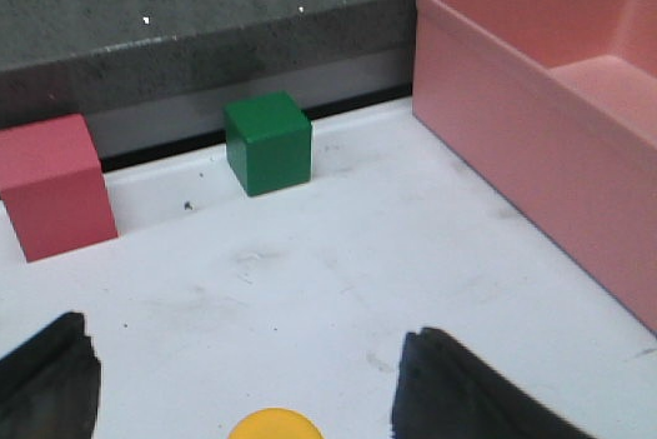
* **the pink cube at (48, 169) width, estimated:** 5.7 cm
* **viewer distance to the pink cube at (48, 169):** 36.5 cm
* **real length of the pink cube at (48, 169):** 8.5 cm
